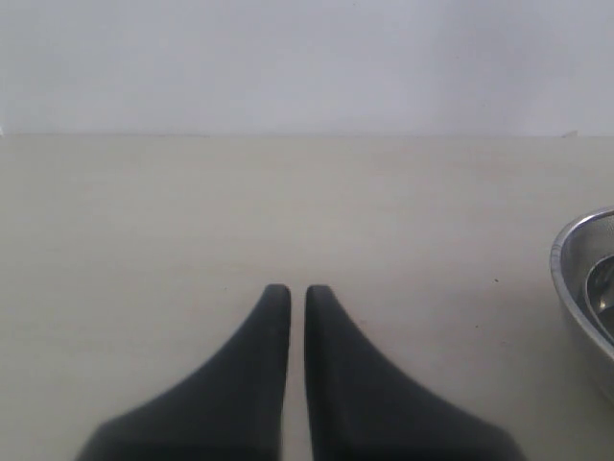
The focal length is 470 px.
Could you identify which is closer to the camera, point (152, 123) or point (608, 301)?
point (608, 301)

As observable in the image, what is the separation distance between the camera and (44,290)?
0.41m

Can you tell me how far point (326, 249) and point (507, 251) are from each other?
170 millimetres

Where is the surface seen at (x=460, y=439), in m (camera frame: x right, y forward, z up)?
(0.017, 0.053, -0.026)

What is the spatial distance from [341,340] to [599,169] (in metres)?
0.62

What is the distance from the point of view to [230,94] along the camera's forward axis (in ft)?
2.15

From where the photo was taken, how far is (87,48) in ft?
2.05

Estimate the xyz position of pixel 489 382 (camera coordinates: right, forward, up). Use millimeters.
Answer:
(125, 324, -118)

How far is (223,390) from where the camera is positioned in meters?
0.07

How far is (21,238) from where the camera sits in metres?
0.47

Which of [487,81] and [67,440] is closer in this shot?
[67,440]

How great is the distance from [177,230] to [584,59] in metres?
0.55

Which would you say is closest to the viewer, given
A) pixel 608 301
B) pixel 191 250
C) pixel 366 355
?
pixel 366 355

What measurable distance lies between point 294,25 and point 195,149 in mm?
210

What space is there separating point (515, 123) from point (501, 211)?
0.714ft

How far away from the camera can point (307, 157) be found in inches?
24.81

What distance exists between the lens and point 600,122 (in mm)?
663

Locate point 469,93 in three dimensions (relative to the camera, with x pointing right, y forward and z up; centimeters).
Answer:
(22.3, 64.4, 15.7)

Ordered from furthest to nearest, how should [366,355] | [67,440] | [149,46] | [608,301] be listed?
1. [149,46]
2. [608,301]
3. [67,440]
4. [366,355]

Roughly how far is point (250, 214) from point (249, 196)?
0.04 m

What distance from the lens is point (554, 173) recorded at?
0.58 meters

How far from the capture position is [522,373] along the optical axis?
0.33m

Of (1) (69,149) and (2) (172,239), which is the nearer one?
(2) (172,239)
